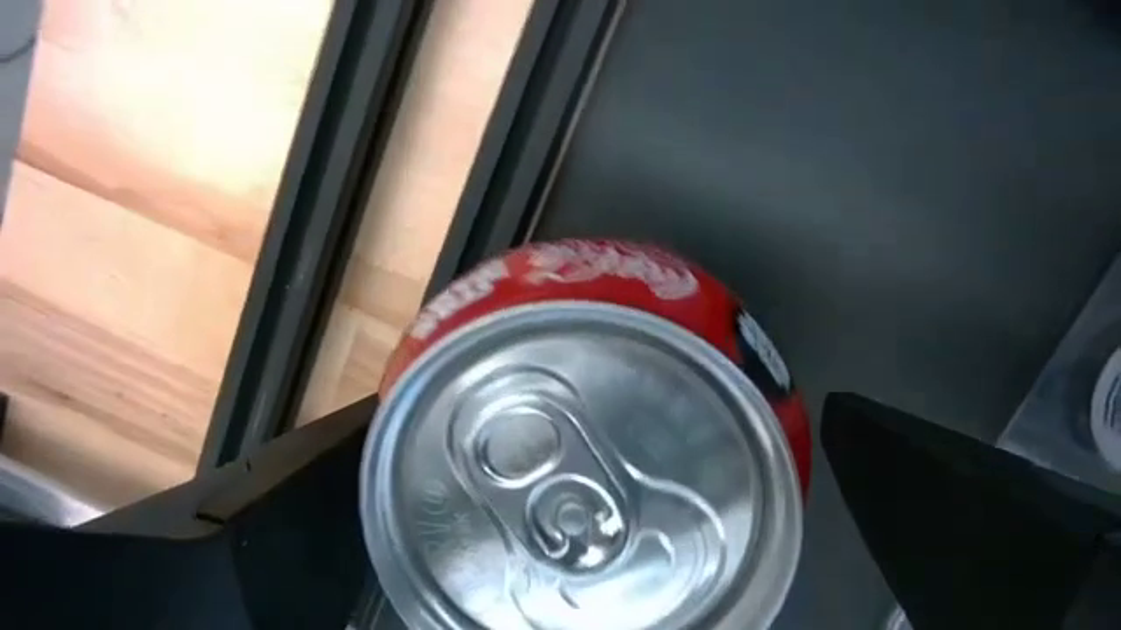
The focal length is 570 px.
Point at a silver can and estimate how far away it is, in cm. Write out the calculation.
Pixel: (582, 496)
Edges: (363, 466), (794, 466)
Size in pixels = 794 - 363 = 431 px
True size ≈ 5.5 cm
Depth = focal length · true size / size in pixels = 570 · 5.5 / 431 = 7.3 cm
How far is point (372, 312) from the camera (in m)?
0.201
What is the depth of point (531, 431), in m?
0.072
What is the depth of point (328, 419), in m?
0.088
